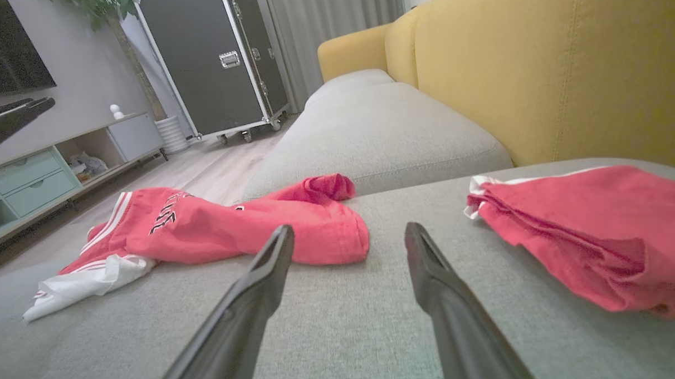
<question>Is the backrest located at (546, 72) farther from the camera than the wheeled case located at (211, 60), or is it the other way around?</question>
<answer>the wheeled case</answer>
<question>Measure the straight-line distance from the wheeled case located at (211, 60) to the backrest located at (546, 72). No need to be exact. Write numbers in words.</question>
<answer>eight feet</answer>
<question>Give me the range from the camera to the spot at (38, 204). No need to be exact. Write numbers in words.</question>
<answer>five feet</answer>
<question>Between the spot at (433, 137) and the spot at (155, 42), how far is it? No need to be exact. Write numbers in words.</question>
<answer>nine feet</answer>
<question>The spot at (105, 214): how much farther than the spot at (65, 318)? No need to be exact. Write numbers in words.</question>
<answer>five feet</answer>
